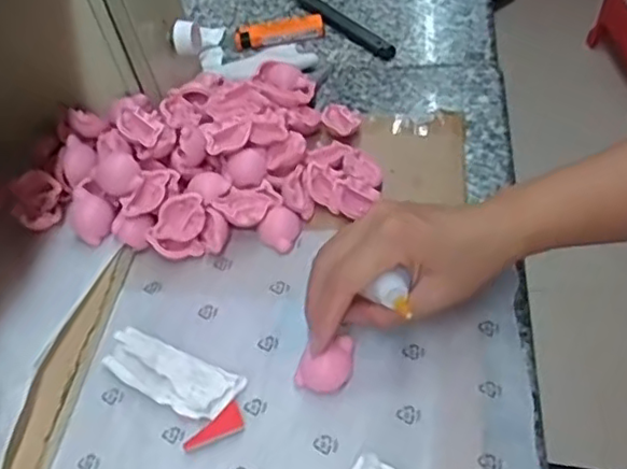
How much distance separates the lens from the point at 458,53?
1.916ft

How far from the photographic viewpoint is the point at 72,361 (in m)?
0.40

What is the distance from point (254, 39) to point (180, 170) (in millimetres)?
216

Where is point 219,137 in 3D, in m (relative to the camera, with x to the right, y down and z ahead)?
(-0.063, -0.066, 0.465)

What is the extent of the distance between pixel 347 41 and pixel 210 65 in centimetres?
12.5

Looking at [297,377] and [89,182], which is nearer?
[297,377]

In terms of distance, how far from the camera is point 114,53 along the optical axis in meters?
0.45

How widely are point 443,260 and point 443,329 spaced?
52 mm

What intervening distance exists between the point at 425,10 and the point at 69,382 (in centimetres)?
44.8

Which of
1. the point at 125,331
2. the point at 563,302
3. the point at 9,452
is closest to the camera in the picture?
the point at 9,452

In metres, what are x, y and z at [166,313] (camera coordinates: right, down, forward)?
(-0.091, 0.049, 0.429)

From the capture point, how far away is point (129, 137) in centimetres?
45.8

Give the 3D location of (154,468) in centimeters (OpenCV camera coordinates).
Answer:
(-8.2, 12.1, 36.2)

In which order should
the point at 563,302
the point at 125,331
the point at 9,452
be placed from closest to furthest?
the point at 9,452 < the point at 125,331 < the point at 563,302

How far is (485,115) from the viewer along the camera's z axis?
51.9 cm

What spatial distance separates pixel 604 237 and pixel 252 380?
0.21 metres

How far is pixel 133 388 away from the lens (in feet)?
1.29

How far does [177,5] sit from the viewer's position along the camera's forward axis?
1.698ft

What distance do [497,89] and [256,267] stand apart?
246 mm

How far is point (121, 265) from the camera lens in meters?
0.45

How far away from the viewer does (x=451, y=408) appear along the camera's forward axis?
1.187ft

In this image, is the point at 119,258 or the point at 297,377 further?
the point at 119,258
